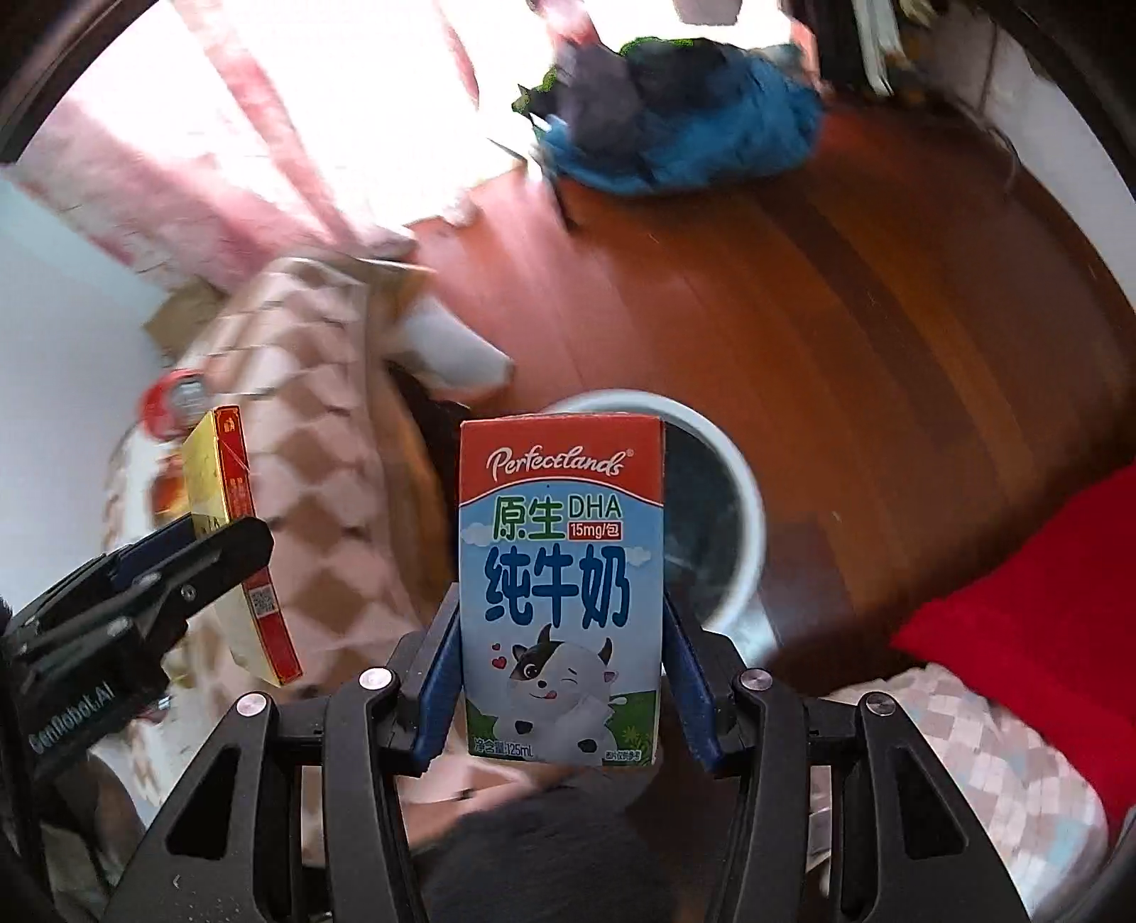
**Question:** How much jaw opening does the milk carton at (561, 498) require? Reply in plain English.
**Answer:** I'd say 5.0cm.

